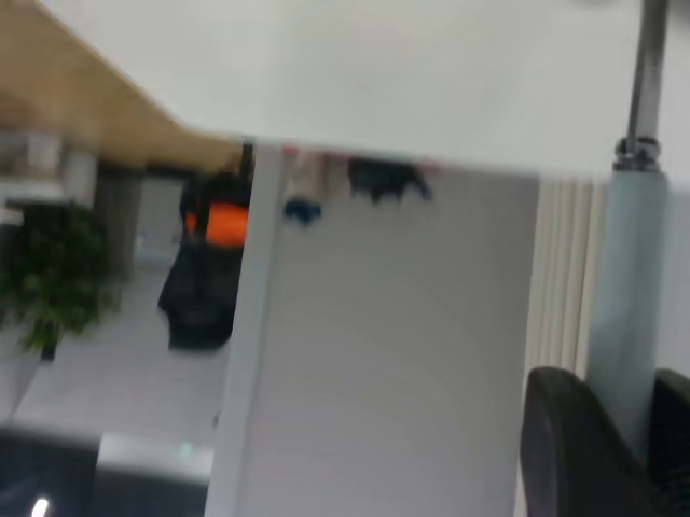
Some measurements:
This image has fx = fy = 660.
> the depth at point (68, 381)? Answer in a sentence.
It's 4.9 m away.
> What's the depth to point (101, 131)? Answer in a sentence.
I'd estimate 3.8 m.
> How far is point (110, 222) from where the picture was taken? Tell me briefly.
Maybe 4.9 m.
